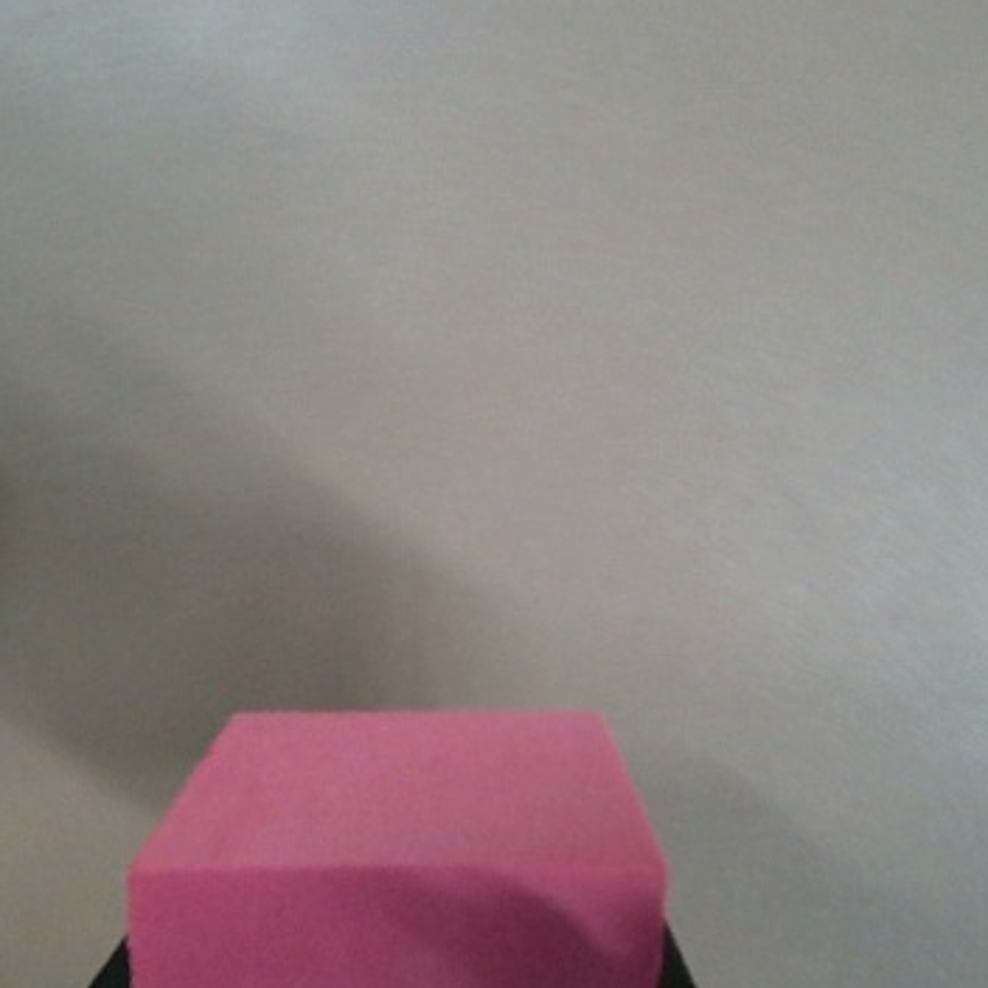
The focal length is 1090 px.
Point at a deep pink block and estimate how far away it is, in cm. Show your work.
Location: (397, 913)
Edge pixels: (133, 968), (658, 968)
Apparent size = 658 - 133 = 525 px
Physical size ≈ 5.7 cm
Depth = focal length × physical size / apparent size = 1090 × 5.7 / 525 = 11.8 cm
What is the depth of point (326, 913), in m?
0.116
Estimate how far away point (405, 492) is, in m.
0.235
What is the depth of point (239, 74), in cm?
22.0
